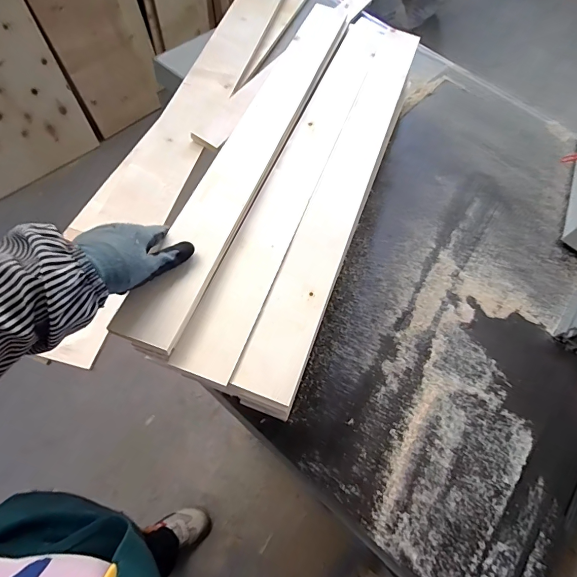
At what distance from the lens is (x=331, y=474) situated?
0.506 metres

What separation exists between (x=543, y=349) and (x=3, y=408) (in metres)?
1.233

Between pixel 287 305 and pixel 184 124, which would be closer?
pixel 287 305

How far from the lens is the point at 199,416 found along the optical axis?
1.183m

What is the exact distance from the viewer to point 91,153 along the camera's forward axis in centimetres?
142.3

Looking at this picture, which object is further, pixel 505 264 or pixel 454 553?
pixel 505 264

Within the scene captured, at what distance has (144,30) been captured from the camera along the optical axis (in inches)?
53.74

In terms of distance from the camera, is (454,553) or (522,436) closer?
(454,553)

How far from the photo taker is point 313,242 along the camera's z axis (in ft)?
1.693

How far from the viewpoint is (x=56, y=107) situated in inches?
49.74

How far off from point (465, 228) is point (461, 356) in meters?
0.257

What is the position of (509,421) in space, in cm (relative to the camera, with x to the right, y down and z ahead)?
(32.6, 19.6, 57.0)

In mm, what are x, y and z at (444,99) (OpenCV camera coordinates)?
(363, -440, 897)

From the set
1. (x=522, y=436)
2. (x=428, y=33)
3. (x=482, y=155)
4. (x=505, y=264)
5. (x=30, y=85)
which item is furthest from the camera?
(x=428, y=33)

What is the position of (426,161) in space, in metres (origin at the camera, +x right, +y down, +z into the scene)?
(0.288, -0.265, 0.809)

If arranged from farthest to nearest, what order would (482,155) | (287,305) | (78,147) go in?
(78,147) > (482,155) > (287,305)

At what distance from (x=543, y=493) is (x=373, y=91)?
0.665 m

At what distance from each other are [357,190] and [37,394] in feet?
3.339

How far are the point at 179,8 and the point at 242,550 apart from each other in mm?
1854

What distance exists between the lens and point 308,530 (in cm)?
108.8

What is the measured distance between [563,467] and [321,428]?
0.356 metres

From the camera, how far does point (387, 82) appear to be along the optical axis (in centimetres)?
67.6

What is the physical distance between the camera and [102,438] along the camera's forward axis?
1111mm
